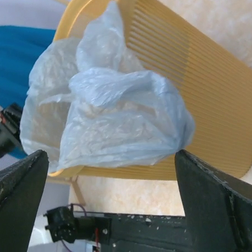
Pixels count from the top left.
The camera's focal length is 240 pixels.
the trash bin seen at (214, 92) L-R distance from jaws	127 millimeters right
the trash bin seen at (214, 92) along-axis offset from the fingertips	140 millimeters
